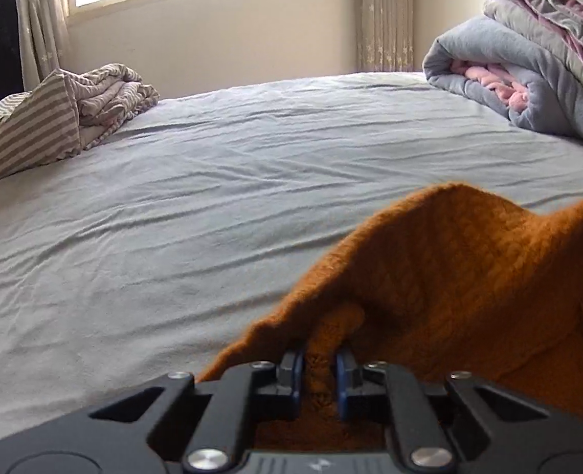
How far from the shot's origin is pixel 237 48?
1.895 m

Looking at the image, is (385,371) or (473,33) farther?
(473,33)

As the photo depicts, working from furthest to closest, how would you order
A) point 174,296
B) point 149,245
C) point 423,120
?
point 423,120 > point 149,245 > point 174,296

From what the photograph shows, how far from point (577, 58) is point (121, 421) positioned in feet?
2.752

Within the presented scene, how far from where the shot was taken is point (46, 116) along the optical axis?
0.586 m

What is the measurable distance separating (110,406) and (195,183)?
41.4cm

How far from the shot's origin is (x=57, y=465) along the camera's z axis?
1.96 inches

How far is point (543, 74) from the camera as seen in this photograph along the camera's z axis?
59.3 cm

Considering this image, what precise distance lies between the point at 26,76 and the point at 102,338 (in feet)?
5.998

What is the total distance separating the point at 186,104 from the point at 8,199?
538 mm

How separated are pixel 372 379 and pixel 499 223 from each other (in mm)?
117

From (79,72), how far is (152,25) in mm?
462

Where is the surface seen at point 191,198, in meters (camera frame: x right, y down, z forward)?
(-0.116, -0.045, 0.428)

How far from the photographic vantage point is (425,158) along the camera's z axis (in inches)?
19.24

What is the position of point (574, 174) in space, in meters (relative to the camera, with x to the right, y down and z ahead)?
(0.407, -0.097, 0.435)

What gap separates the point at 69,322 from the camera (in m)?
0.260

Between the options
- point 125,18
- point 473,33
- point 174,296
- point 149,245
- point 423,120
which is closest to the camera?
point 174,296

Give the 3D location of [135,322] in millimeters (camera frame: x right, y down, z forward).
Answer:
(-115, 61, 258)

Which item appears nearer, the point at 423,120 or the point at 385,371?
the point at 385,371

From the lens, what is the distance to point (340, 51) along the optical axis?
2.019 m

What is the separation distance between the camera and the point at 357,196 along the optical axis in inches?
15.67

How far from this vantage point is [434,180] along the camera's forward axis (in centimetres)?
42.9

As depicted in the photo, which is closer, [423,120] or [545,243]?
[545,243]
